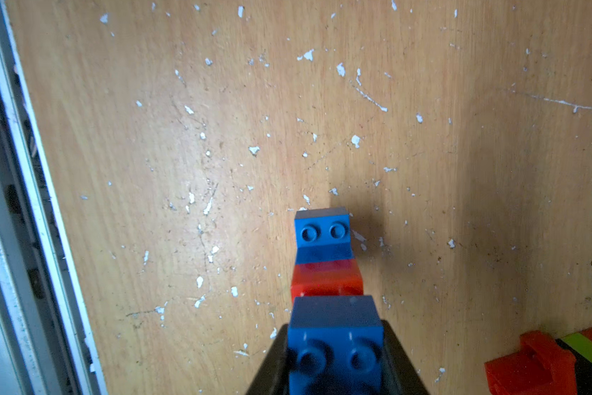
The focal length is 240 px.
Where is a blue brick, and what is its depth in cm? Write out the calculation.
Pixel: (335, 331)
Endpoints: (290, 355), (380, 353)
Size in pixels = √((380 − 290)² + (355 − 353)²) = 90 px
True size ≈ 2.8 cm
Depth = focal length × true size ÷ size in pixels = 240 × 2.8 ÷ 90 = 7.5 cm
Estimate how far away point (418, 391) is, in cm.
6.1
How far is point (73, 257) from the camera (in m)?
0.19
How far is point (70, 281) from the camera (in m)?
0.21
